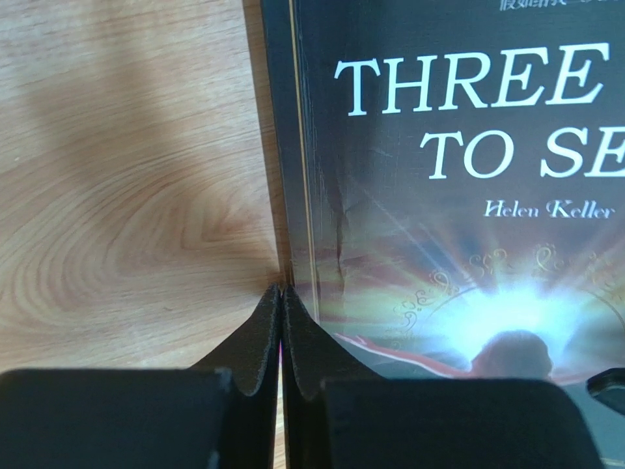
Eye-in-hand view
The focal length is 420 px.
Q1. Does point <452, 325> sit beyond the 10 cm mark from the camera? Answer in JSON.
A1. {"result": true}

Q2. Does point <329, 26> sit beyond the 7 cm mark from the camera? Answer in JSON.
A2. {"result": true}

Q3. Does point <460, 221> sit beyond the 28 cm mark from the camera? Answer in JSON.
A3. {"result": false}

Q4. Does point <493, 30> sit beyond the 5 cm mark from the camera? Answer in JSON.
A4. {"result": true}

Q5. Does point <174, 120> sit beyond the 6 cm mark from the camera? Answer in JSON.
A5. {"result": true}

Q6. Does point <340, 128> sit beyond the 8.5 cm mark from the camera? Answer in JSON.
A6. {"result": true}

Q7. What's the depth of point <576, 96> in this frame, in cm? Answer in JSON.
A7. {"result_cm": 11.9}

